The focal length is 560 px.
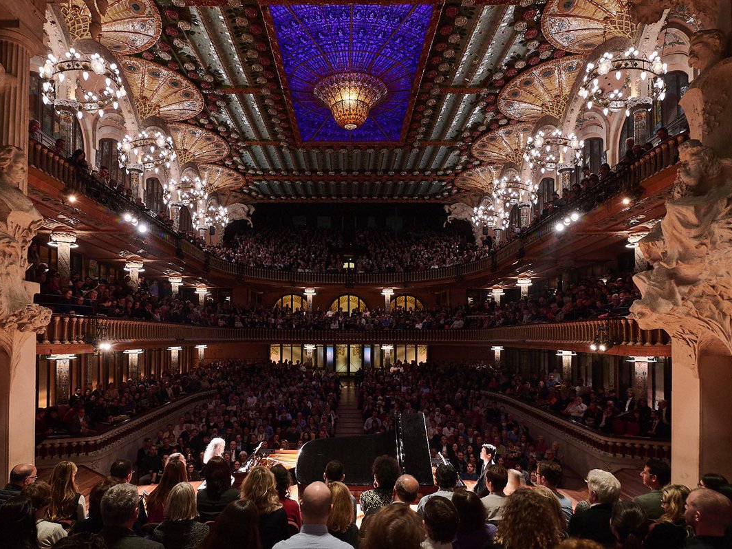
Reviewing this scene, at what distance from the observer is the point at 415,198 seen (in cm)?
3191

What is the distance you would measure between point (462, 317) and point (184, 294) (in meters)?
15.1

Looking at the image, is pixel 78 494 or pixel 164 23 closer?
pixel 78 494

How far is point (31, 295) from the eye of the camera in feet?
23.1

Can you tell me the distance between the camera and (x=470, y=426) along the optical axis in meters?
15.8

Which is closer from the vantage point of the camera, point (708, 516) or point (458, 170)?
point (708, 516)

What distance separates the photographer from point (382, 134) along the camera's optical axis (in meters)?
21.5

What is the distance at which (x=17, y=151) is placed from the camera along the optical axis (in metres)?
6.58

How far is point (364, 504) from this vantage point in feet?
14.5

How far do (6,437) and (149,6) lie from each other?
10.3 metres

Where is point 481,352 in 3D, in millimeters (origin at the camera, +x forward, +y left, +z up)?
(31228, -6425, -4337)

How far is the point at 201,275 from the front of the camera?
25.6 metres

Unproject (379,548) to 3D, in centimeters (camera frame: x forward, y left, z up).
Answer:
(244, -6, -120)

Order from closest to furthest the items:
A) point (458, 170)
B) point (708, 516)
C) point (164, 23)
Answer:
point (708, 516)
point (164, 23)
point (458, 170)

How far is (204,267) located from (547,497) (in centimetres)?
2281

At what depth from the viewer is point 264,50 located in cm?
1518

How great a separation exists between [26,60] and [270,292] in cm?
2944

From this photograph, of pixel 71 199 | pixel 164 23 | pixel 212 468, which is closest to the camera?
pixel 212 468

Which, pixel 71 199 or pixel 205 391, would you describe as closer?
pixel 71 199

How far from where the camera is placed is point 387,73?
16556 mm

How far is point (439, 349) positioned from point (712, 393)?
27830 millimetres

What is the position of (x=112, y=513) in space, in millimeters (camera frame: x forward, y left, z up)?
(3215, 1478, -1393)

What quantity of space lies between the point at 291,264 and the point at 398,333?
8275mm
